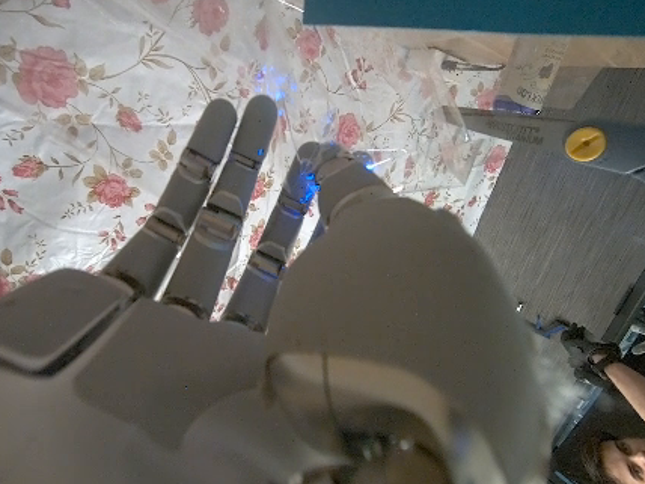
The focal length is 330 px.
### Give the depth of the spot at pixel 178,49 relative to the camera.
53.8 centimetres

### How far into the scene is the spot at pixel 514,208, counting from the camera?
183.8 centimetres

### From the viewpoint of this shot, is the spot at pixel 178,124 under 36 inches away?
Yes

